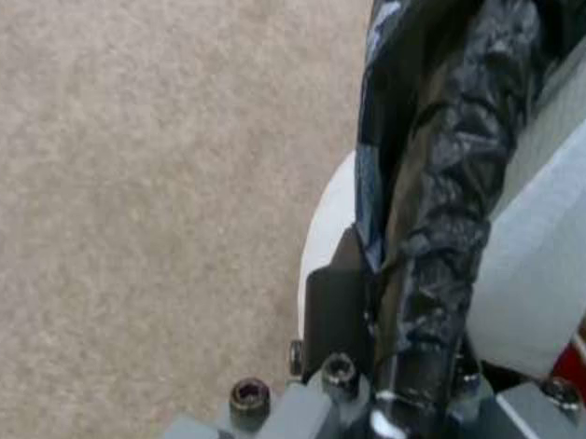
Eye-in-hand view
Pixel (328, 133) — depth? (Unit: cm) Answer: 54.2
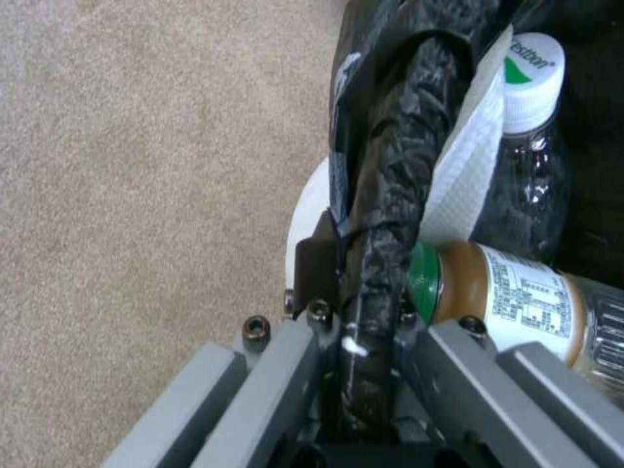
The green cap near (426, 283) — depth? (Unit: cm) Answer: 14.9
